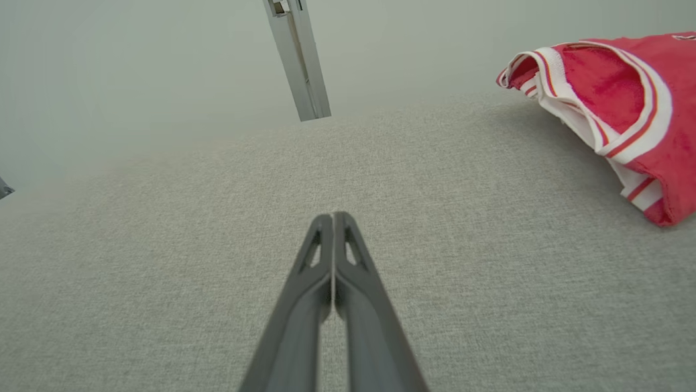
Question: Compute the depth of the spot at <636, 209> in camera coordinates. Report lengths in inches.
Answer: About 8.6 in.

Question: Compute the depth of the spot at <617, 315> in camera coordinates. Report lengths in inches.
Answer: About 6.8 in.

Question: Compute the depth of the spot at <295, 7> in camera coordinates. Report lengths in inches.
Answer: About 24.7 in.

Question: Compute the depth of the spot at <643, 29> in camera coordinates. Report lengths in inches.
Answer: About 24.8 in.

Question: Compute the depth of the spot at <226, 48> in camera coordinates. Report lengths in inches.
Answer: About 26.6 in.

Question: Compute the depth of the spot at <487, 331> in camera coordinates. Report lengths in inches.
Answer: About 6.9 in.

